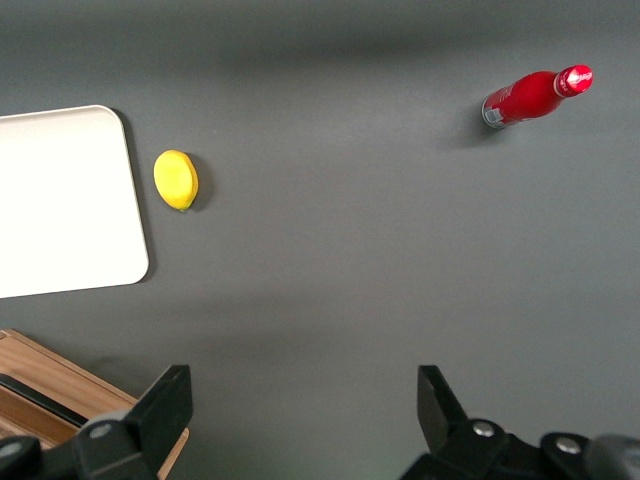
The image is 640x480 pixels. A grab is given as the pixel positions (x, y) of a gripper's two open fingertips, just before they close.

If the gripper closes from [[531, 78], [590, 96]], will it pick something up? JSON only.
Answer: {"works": true}

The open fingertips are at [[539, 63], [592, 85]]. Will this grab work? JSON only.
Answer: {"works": true}

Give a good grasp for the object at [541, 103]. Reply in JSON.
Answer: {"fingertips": [[547, 65], [559, 111]]}

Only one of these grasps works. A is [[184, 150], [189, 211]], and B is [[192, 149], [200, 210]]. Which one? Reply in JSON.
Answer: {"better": "A", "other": "slips"}

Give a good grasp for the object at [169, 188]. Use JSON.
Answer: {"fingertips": [[152, 184], [209, 178]]}

